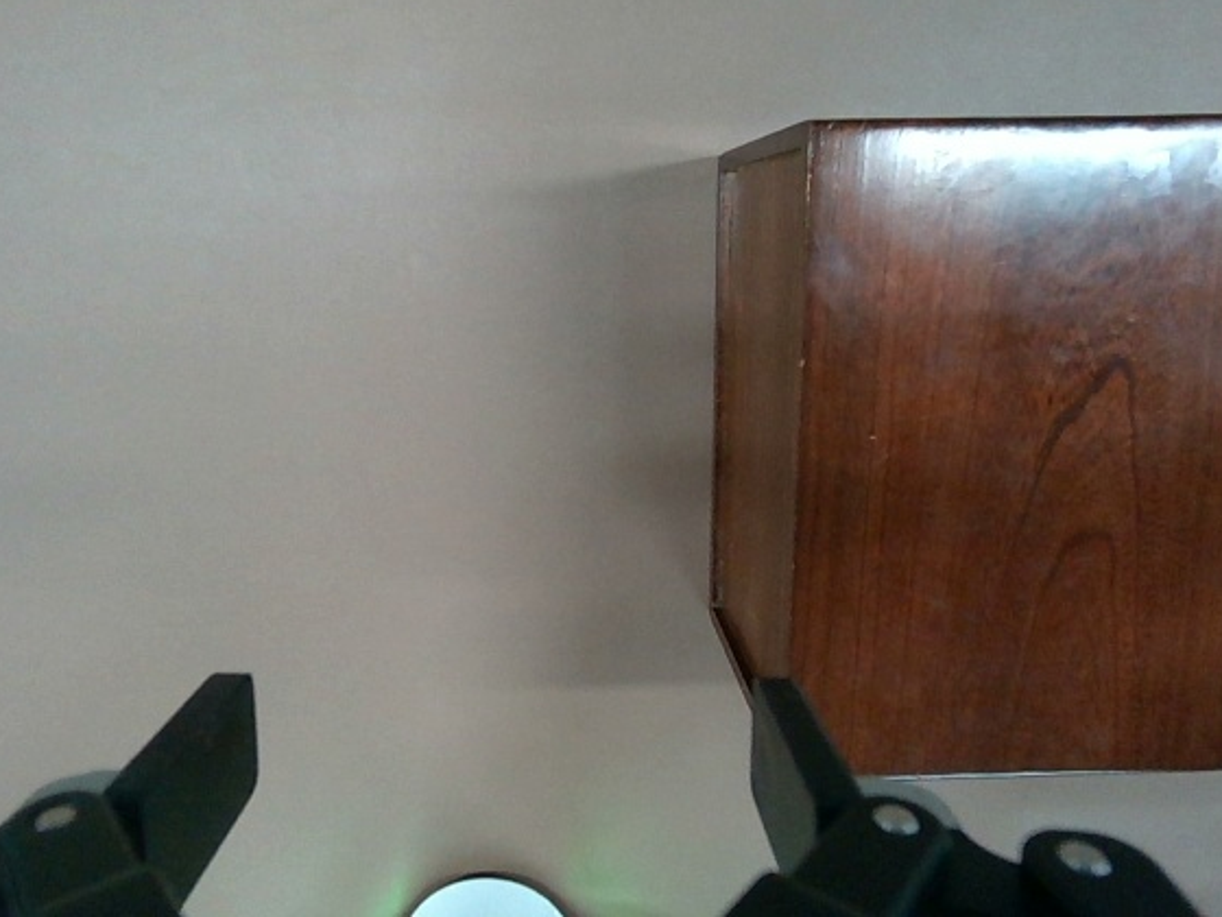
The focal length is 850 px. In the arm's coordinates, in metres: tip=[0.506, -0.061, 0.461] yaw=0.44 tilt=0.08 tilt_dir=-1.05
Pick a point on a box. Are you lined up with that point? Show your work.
Box: pixel (1007, 437)
Going straight down, the gripper lands at: (539, 382)
Error right in the image ≈ 0.236 m
Error up in the image ≈ -0.003 m
Image right, in the arm's axes = (cos(yaw), sin(yaw)) = (cos(0.44), sin(0.44)) = (0.905, 0.426)
Image up, in the arm's axes = (-sin(yaw), cos(yaw)) = (-0.426, 0.905)
Move = error right × image right + error up × image up = 0.236 × (0.905, 0.426) + (-0.003) × (-0.426, 0.905) = (0.215, 0.098) m
New position = tip + move = (0.506, -0.061) + (0.215, 0.098) = (0.721, 0.037) m
Length of the move = √(0.215² + 0.098²) = 0.236 m
Lined up (within 0.02 m)? 0.236 ≥ 0.02, so no
